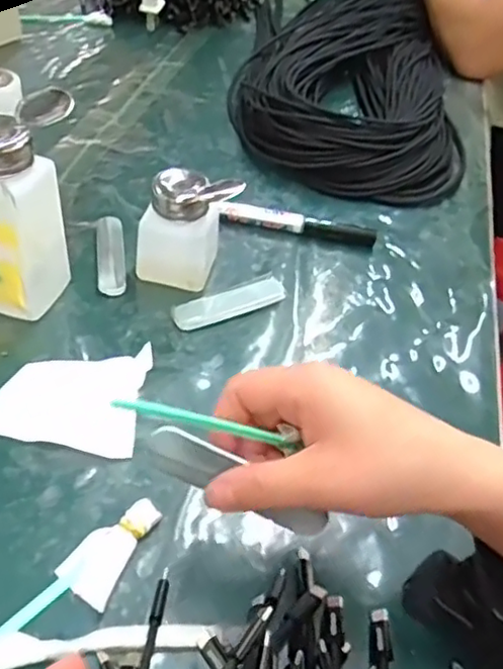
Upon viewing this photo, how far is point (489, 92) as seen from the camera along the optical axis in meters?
1.111

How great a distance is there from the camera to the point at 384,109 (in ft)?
2.279

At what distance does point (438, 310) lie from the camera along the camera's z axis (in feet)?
1.620

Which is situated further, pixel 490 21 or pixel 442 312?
pixel 490 21

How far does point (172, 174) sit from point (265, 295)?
0.368ft

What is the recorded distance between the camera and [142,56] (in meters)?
0.754

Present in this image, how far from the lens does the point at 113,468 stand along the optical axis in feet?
1.188

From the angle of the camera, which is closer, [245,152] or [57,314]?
[57,314]

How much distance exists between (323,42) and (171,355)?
0.480m

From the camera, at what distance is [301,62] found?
27.36 inches

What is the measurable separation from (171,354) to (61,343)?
0.074 meters

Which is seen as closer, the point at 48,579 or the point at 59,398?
the point at 48,579

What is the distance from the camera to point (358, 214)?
0.579 metres

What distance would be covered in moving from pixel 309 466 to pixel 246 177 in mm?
402

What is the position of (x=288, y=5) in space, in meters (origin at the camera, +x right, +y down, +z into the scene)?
(0.055, -0.482, 0.945)

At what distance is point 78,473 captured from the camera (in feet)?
1.178

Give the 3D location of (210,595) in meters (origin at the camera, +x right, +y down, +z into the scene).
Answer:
(-0.021, 0.134, 0.324)

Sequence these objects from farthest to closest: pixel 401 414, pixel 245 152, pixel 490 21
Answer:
pixel 490 21 > pixel 245 152 > pixel 401 414

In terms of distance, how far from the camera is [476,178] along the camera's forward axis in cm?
64.3

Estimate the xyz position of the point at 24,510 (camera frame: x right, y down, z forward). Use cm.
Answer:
(-12.2, 9.5, 34.2)

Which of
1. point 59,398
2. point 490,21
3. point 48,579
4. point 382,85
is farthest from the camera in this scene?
point 490,21

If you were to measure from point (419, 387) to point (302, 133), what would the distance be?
0.267m

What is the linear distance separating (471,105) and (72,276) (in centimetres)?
55.7
